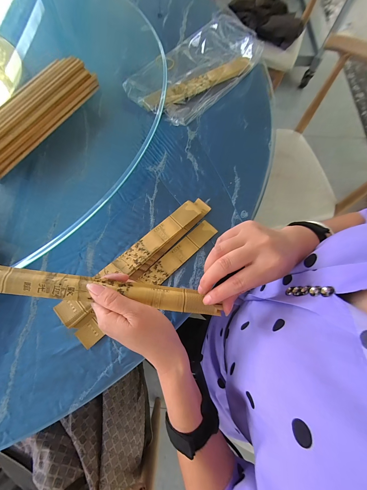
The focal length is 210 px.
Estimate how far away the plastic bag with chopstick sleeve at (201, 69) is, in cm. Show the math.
Endpoints: (145, 110), (253, 34)
True span ≈ 27.8 cm
Apparent span = √((253 − 145)² + (110 − 34)²) = 132 px
Depth = focal length × true span ÷ apparent span = 210 × 27.8 ÷ 132 = 44.2 cm
